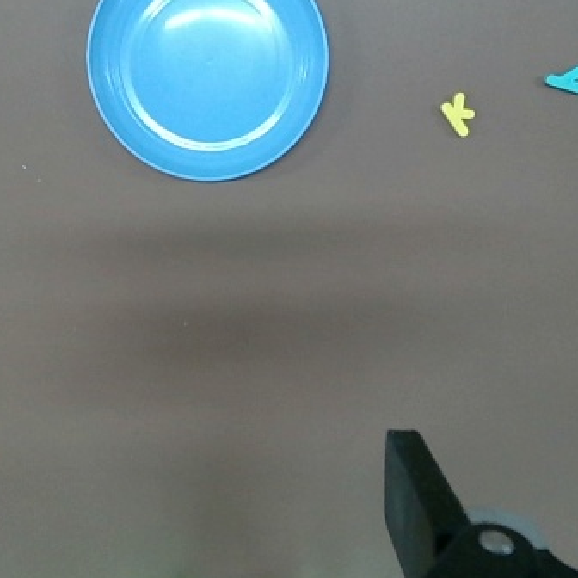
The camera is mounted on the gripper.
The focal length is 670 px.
The depth of the blue plate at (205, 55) is 56.0 cm.
Relative to where the jaws point in the wrist view, the blue plate is 14.2 cm up.
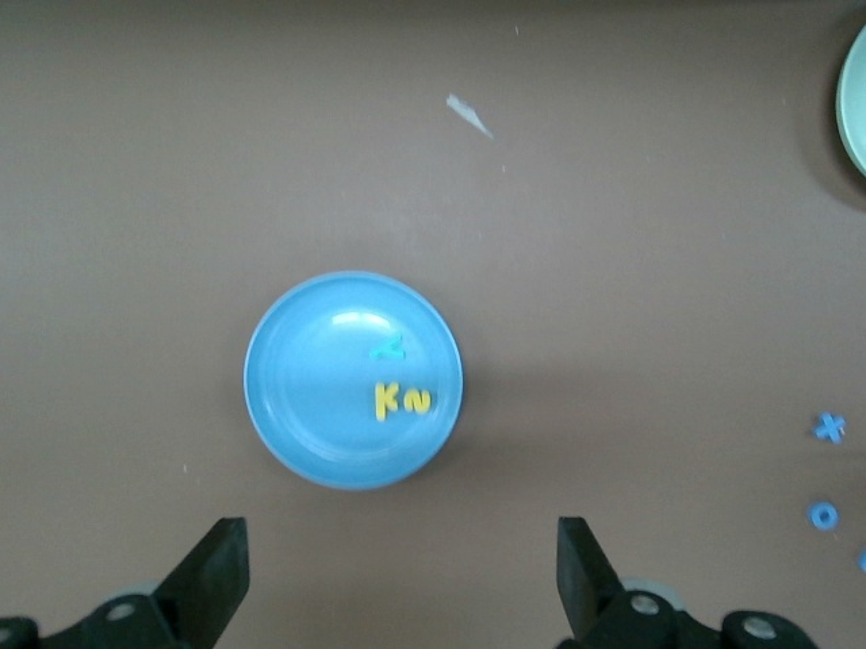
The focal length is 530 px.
The depth of the blue plate at (353, 372) is 49.2 cm.
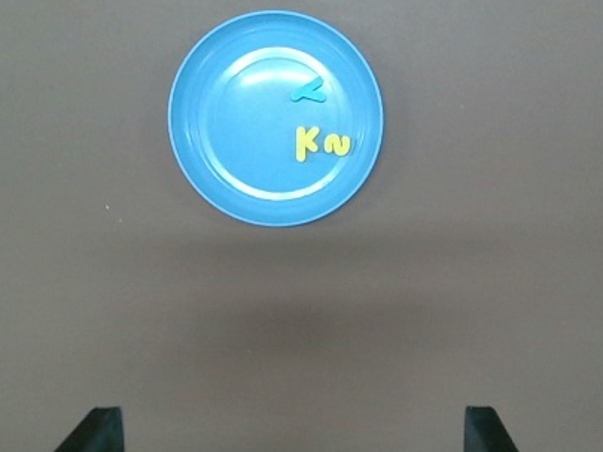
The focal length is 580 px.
The depth of the blue plate at (276, 109) is 54.6 cm.
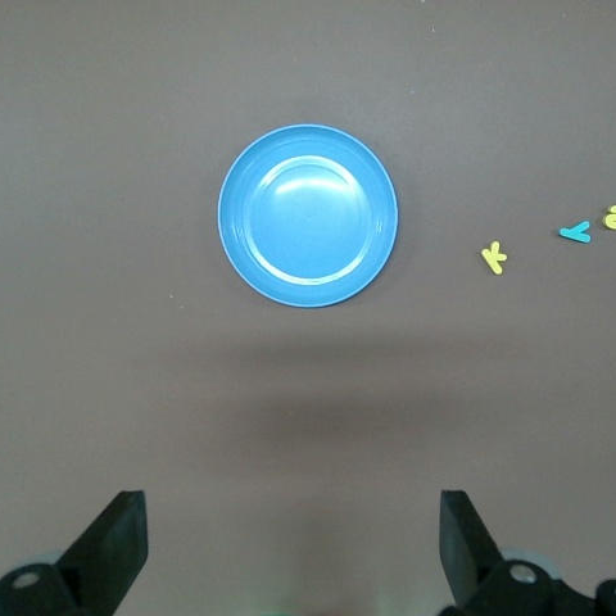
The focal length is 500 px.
The depth of the blue plate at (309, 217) is 56.2 cm.
